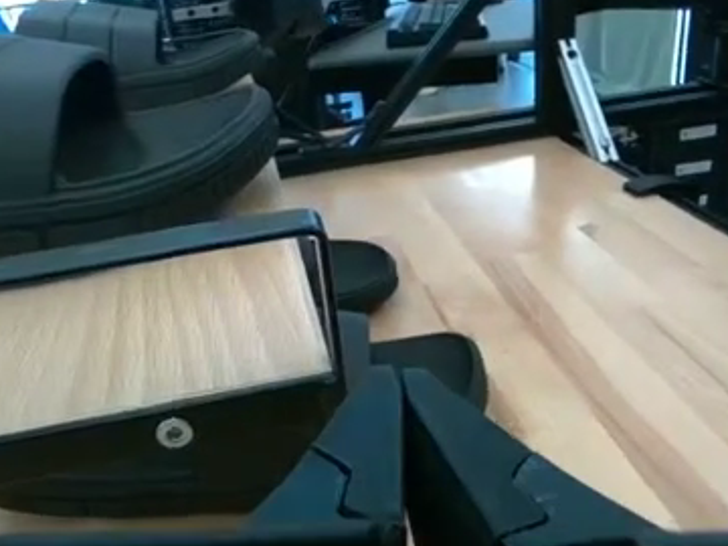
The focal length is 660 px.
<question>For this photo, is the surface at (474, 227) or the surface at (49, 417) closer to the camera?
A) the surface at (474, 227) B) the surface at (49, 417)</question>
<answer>B)</answer>
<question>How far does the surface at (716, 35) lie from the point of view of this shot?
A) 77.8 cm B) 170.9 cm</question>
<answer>A)</answer>
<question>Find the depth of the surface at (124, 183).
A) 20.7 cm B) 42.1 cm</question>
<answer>A)</answer>
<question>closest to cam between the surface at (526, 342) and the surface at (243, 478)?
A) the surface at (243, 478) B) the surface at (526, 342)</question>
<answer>A)</answer>
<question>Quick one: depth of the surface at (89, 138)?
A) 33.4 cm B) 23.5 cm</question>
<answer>B)</answer>
